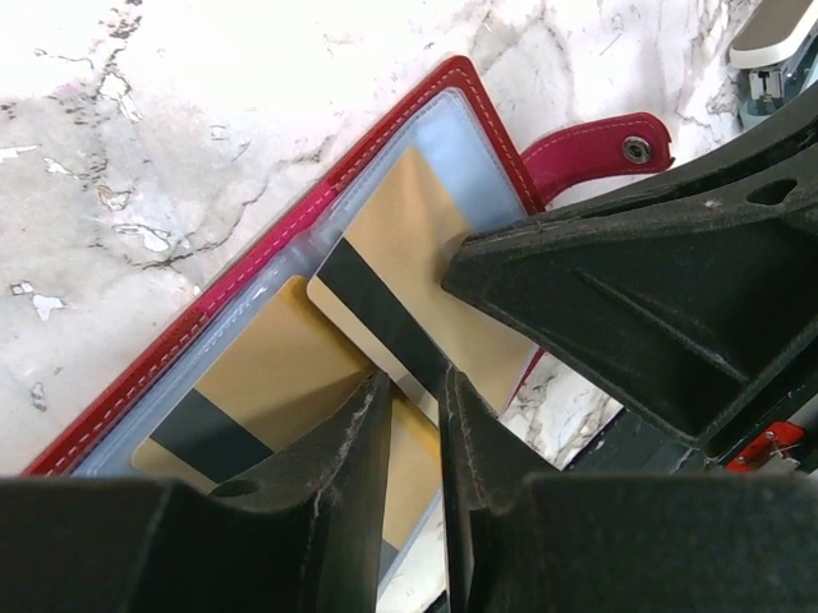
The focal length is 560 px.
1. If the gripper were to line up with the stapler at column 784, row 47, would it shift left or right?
right
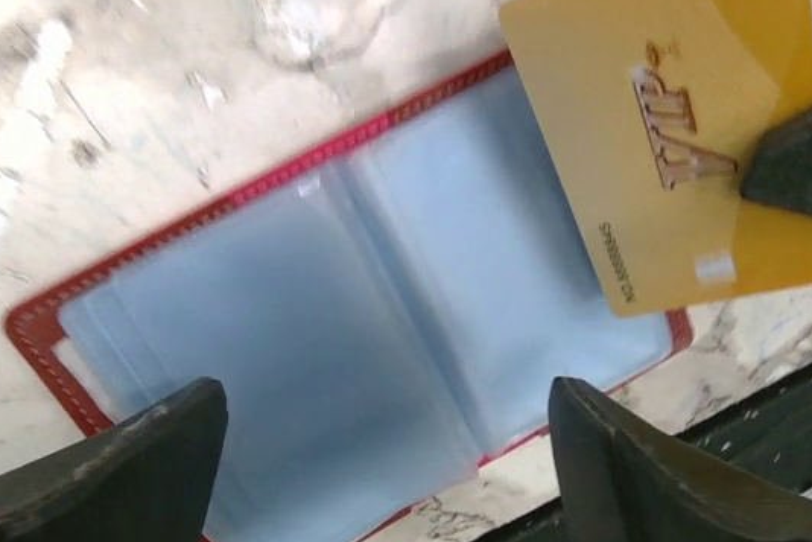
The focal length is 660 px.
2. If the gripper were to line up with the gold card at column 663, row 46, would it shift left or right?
right
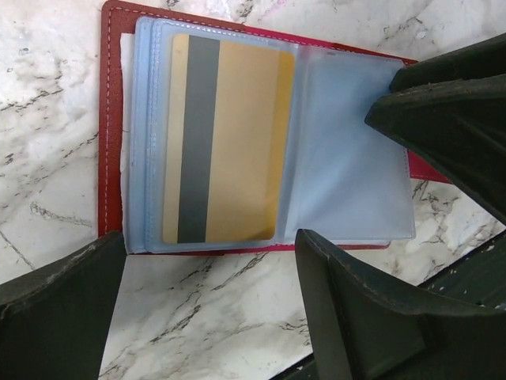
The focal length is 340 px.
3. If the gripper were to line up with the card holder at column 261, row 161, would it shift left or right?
right
